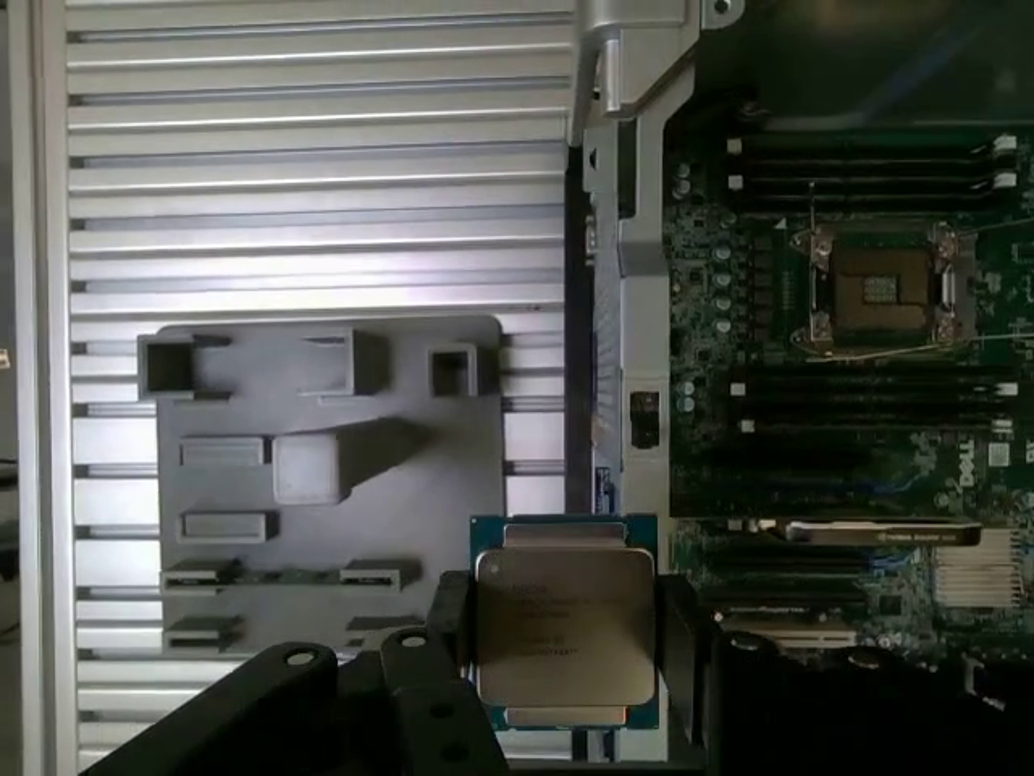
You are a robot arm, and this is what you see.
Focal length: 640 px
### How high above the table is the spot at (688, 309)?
around 1.9cm

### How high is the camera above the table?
around 39.3cm

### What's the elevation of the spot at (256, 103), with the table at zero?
around 0.0cm

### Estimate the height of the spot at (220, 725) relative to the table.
around 31.5cm

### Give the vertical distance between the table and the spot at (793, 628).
around 2.5cm

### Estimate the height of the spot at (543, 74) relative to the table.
around 0.0cm

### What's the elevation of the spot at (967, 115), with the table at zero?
around 3.3cm

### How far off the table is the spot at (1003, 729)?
around 31.0cm

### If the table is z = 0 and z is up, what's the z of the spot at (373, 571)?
around 2.7cm

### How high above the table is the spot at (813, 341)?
around 2.0cm

